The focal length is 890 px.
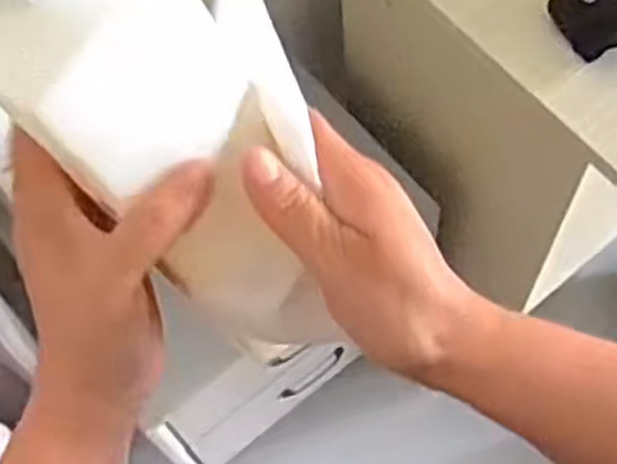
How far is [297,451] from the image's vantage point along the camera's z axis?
1.442 m

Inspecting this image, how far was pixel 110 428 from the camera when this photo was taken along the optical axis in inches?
15.19

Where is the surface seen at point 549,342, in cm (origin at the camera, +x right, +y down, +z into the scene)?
(9.9, 4.6, 35.8)

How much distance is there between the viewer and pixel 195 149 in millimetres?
364

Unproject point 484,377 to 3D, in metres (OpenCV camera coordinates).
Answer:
(0.071, 0.059, 0.353)

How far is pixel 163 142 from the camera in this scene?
358 millimetres

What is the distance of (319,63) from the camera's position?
4.057 feet

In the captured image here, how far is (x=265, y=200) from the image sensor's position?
1.165ft

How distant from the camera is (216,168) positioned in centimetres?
36.9

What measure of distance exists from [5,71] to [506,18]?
3.251 ft

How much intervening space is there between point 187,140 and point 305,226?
0.195 feet

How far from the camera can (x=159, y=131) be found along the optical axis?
0.357 metres

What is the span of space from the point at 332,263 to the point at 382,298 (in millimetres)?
24

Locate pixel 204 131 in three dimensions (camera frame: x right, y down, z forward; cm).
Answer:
(-4.2, -4.1, 36.5)

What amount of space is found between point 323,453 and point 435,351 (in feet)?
3.700

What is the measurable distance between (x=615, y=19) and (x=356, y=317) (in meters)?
0.668

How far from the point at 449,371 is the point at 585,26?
0.668m

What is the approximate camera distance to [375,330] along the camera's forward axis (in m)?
0.356
